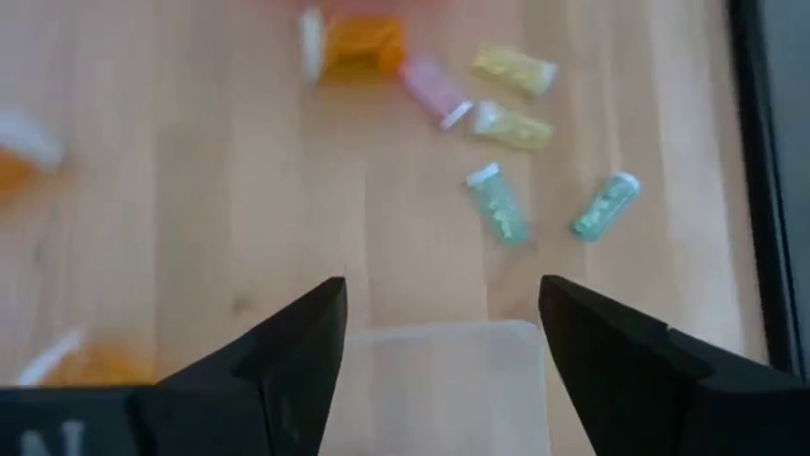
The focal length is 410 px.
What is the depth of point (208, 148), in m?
0.276
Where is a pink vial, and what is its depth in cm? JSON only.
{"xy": [434, 90], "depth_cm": 31.2}
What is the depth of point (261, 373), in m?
0.064
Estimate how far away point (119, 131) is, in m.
0.263
